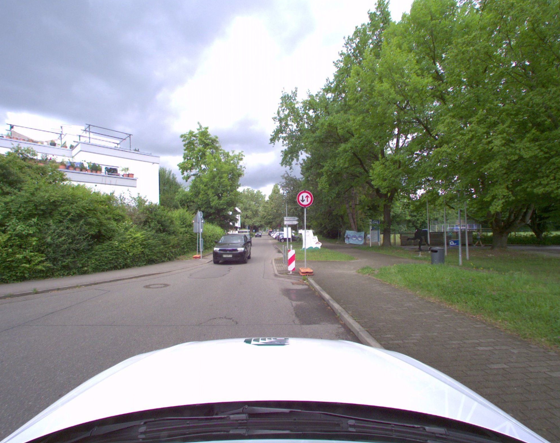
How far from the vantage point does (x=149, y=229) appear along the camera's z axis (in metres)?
13.7

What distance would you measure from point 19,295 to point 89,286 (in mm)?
1642

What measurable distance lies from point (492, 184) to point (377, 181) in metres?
5.83

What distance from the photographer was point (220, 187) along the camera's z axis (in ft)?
109

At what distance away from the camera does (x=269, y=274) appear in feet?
33.9

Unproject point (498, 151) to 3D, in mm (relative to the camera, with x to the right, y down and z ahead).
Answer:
(8615, -2713, 11712)

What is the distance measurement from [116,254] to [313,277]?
834 cm

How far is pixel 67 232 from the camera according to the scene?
9.16m

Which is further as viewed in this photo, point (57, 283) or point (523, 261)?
point (523, 261)

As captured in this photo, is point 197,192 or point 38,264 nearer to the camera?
point 38,264

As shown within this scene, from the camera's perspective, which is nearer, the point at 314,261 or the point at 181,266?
the point at 181,266

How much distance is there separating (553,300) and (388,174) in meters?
13.1

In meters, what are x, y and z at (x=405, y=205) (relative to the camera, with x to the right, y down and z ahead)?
(14.46, -1.75, 33.24)

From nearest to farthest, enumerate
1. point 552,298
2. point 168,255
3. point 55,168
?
point 552,298 → point 55,168 → point 168,255

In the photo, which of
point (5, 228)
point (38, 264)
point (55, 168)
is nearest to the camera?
point (5, 228)

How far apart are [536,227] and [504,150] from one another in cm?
2841

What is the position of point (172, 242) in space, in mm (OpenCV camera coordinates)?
(-6249, 1231, 15427)

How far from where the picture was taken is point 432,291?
5.92 metres

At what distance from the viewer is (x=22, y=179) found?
29.6 ft

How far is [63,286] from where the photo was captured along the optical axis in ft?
24.8

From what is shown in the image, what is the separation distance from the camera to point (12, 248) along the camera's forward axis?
25.9 ft

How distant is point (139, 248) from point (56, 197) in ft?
13.4

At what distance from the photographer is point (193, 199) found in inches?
1277
